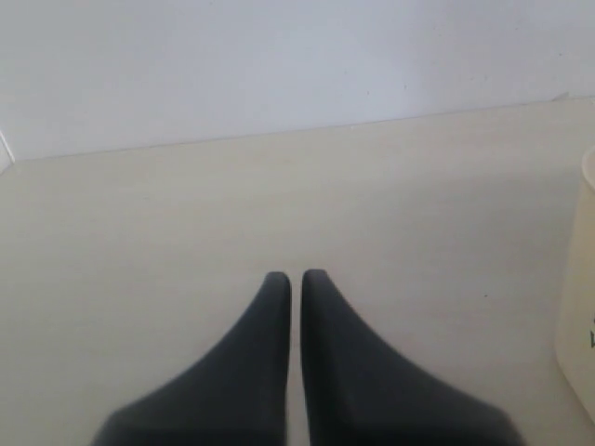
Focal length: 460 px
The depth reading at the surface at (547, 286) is 36.3 cm.
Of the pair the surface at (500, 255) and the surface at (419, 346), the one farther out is the surface at (500, 255).
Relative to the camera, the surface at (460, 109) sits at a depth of 67.1 cm.
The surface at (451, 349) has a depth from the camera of 32.5 cm.
